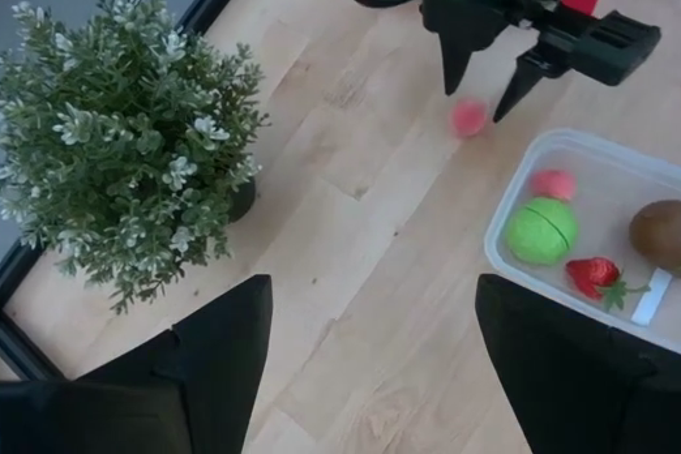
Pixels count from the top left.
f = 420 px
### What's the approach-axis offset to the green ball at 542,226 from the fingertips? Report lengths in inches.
7.9 inches ahead.

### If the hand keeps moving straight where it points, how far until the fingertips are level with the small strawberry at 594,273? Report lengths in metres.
Looks like 0.185 metres.

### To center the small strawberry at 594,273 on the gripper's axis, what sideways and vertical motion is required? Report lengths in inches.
Move 7.1 inches to the right and 3.4 inches down.

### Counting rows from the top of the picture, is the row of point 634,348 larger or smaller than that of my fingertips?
The row number is larger for point 634,348.

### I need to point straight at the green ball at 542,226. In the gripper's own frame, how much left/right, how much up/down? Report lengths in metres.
The in-plane displacement from the gripper axis to the green ball at 542,226 amounts to 0.142 metres to the right and 0.054 metres down.

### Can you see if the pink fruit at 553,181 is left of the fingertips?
No.

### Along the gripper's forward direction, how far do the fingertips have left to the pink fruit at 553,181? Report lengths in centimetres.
Approx. 23.0 centimetres.

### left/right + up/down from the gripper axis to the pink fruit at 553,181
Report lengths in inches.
The in-plane displacement from the gripper axis to the pink fruit at 553,181 amounts to 6.3 inches to the right and 1.1 inches down.

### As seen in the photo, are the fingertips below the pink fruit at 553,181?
Yes.

